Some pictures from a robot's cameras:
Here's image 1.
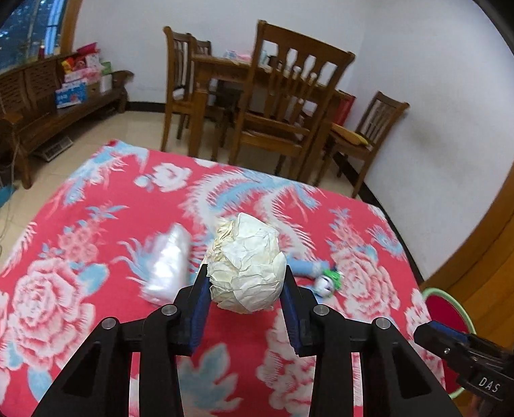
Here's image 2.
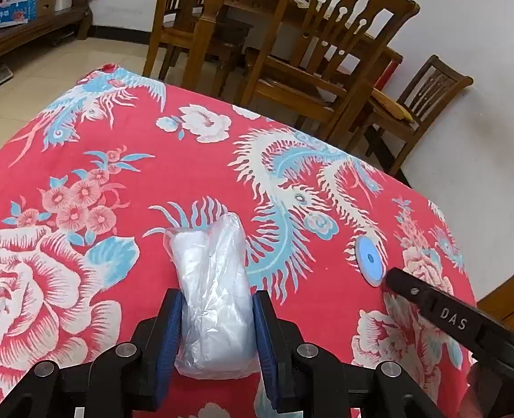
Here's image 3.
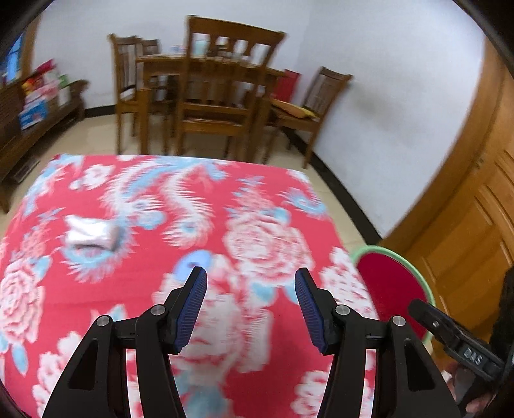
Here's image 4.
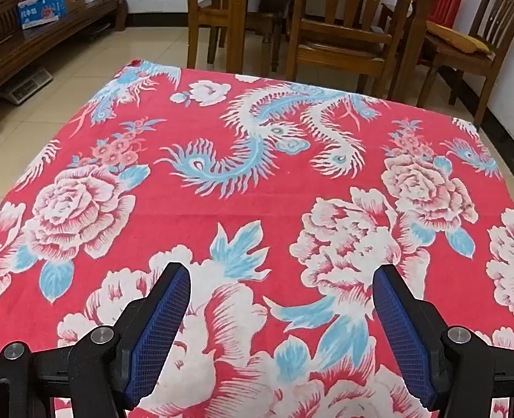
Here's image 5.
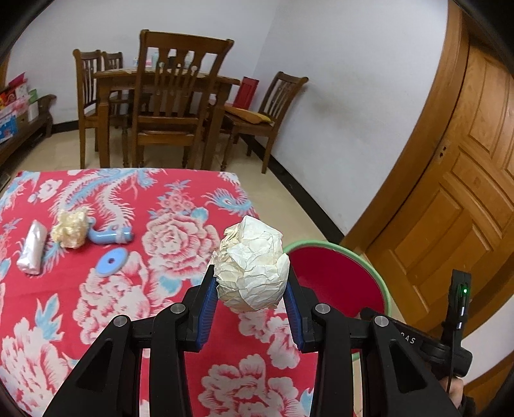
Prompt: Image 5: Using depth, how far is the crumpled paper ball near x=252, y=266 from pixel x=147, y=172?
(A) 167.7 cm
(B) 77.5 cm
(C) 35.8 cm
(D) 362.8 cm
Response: (C) 35.8 cm

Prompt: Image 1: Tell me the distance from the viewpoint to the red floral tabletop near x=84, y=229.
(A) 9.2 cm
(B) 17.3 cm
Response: (B) 17.3 cm

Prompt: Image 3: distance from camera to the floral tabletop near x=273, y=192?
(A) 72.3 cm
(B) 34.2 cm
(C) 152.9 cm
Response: (B) 34.2 cm

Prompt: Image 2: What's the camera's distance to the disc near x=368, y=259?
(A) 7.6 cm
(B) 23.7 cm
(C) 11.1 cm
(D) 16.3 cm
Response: (B) 23.7 cm

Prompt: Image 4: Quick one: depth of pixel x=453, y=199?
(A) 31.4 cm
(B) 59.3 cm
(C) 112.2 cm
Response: (A) 31.4 cm

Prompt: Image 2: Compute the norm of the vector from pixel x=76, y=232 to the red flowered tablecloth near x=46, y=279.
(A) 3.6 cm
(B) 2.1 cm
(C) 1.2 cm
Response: (A) 3.6 cm

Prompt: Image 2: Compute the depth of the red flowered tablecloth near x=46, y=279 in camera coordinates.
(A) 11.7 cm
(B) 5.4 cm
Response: (A) 11.7 cm

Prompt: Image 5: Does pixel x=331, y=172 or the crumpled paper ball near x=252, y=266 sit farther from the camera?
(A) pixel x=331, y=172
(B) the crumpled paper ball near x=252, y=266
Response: (A) pixel x=331, y=172

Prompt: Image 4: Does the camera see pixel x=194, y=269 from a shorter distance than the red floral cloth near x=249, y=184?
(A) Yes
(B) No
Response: (A) Yes

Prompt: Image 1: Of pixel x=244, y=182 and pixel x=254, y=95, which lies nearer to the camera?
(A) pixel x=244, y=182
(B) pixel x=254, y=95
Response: (A) pixel x=244, y=182

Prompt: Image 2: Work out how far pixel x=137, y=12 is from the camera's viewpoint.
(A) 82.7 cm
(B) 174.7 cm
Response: (B) 174.7 cm

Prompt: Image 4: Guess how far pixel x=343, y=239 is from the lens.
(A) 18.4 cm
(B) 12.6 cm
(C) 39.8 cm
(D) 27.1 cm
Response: (D) 27.1 cm

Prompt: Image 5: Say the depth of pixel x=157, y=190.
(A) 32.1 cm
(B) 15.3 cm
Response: (A) 32.1 cm

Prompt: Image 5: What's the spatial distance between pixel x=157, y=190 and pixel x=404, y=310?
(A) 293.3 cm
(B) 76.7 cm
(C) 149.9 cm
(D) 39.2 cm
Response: (C) 149.9 cm

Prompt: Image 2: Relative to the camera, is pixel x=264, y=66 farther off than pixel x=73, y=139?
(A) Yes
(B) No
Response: (A) Yes

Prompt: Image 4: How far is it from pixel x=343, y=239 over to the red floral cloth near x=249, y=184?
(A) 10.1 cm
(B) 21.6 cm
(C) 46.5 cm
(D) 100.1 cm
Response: (A) 10.1 cm

